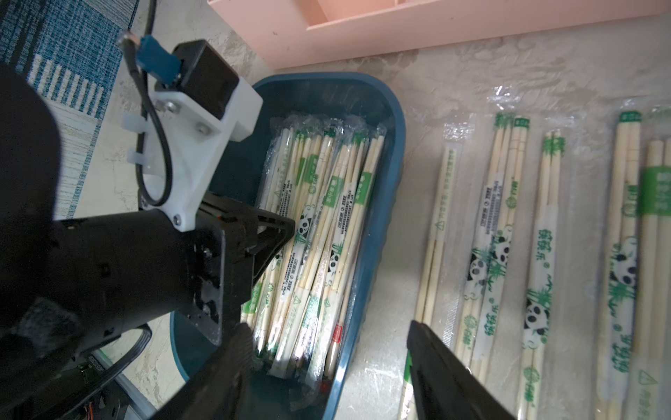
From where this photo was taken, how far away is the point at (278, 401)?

18.6 cm.

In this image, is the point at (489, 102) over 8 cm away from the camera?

Yep.

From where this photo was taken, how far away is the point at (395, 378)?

18.1 cm.

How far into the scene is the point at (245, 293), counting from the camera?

14.1 cm.

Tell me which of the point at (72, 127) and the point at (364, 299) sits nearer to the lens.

The point at (364, 299).

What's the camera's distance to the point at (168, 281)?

12.3 cm.

